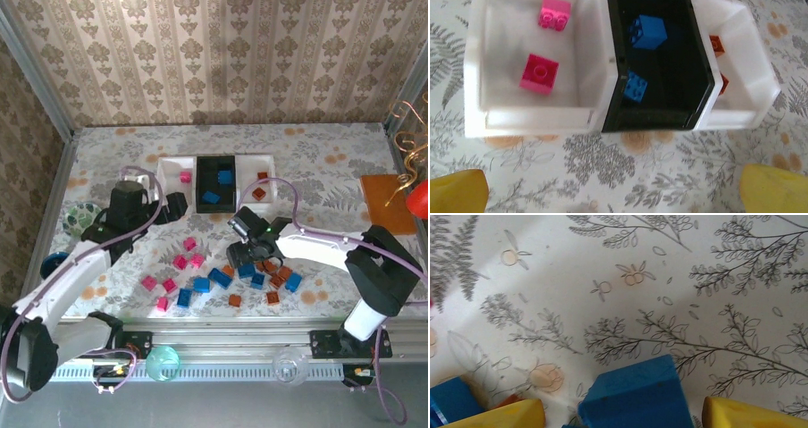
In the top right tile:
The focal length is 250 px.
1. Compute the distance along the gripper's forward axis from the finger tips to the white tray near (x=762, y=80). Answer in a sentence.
The white tray near (x=762, y=80) lies ahead of the gripper tips, along the gripper axis, by 0.238 m.
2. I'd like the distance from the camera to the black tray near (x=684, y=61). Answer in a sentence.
Looking through the camera, the black tray near (x=684, y=61) is about 0.308 m away.
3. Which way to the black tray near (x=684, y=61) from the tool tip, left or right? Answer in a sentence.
To bring the tool in line with the black tray near (x=684, y=61), nudge it right.
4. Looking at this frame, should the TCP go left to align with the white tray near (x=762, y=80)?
No
